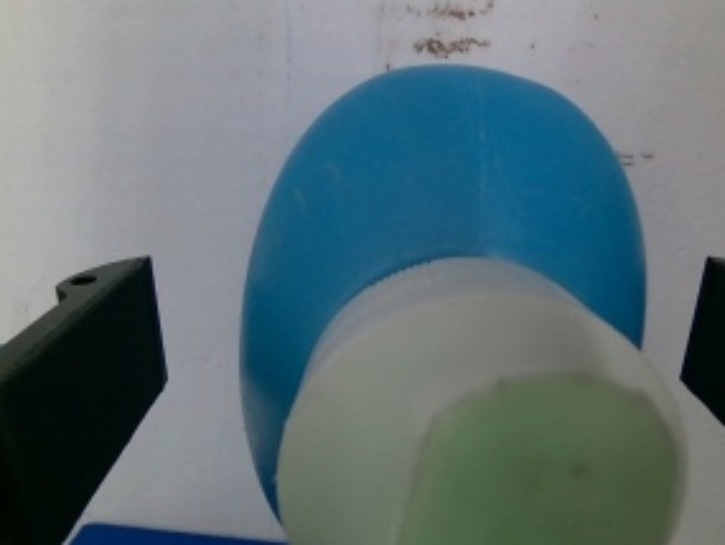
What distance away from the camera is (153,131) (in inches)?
8.78

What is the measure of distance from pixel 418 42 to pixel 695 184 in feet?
0.42

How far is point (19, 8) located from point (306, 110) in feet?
0.39

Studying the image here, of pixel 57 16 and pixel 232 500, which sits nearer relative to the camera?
pixel 57 16

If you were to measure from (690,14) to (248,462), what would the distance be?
26.5 cm

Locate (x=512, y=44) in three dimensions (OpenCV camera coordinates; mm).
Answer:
(59, -89, 213)

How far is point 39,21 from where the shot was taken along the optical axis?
0.702ft

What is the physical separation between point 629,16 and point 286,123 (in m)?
0.14

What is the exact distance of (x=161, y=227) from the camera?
0.23 metres

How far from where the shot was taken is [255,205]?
0.23 m

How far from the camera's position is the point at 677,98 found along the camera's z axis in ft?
0.71

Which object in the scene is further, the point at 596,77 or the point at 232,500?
the point at 232,500

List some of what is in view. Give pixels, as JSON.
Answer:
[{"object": "white cap", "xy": [484, 452]}]

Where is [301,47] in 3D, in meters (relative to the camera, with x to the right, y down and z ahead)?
(-0.024, -0.088, 0.215)

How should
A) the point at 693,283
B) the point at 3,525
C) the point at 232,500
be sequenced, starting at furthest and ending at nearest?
1. the point at 232,500
2. the point at 693,283
3. the point at 3,525

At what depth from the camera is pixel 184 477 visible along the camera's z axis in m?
0.26

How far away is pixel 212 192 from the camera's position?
0.23m

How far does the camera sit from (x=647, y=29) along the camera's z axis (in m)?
0.21
